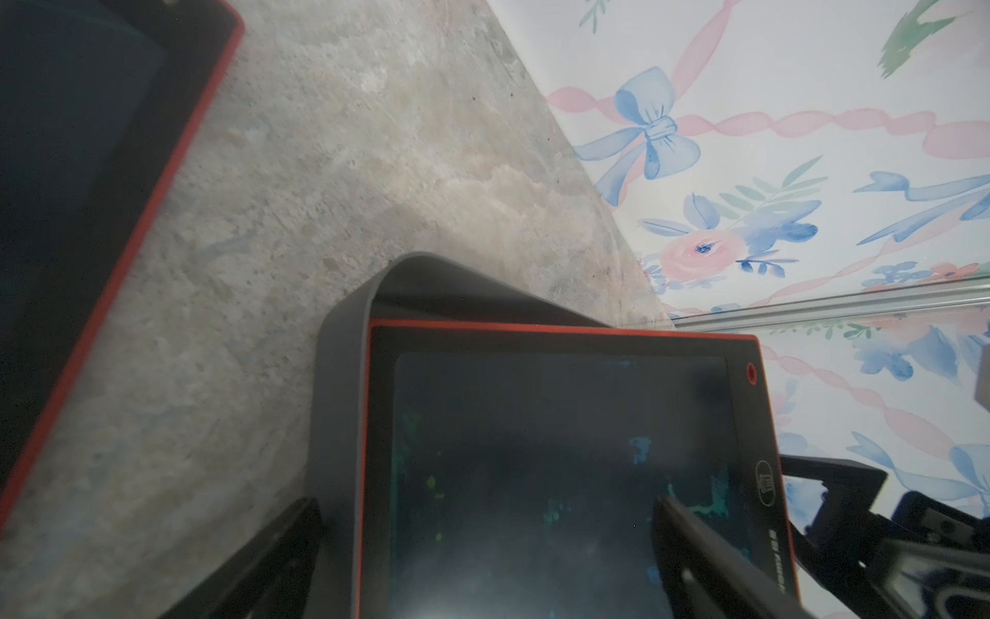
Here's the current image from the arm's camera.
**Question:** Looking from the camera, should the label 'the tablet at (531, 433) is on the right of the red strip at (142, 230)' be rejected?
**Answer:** no

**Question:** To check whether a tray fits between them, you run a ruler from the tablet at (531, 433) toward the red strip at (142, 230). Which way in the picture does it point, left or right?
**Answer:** left

